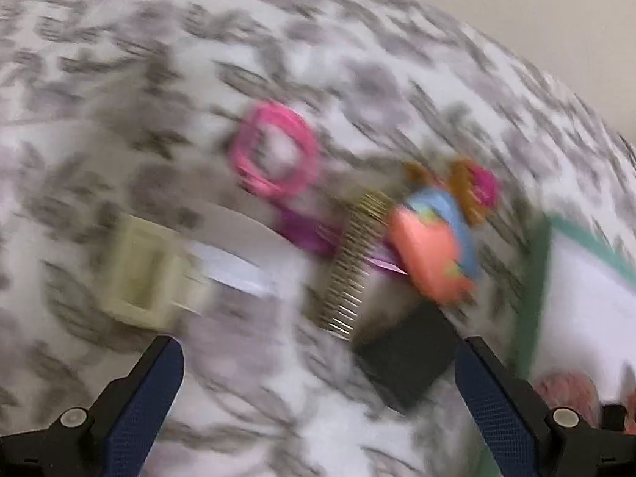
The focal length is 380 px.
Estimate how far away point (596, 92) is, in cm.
35.8
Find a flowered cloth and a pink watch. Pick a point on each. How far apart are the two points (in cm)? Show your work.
Flowered cloth: pixel (82, 74), depth ≈ 23.3 cm
Pink watch: pixel (268, 113), depth ≈ 23.2 cm
Offset in the image plane ≈ 16.1 cm
Depth offset = 23.3 − 23.2 = 0.1 cm
Total distance = √(offset in the image plane² + depth offset²) = √(16.1² + 0.1²) = 16.1 cm
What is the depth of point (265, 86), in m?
0.256
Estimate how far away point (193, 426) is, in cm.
17.3
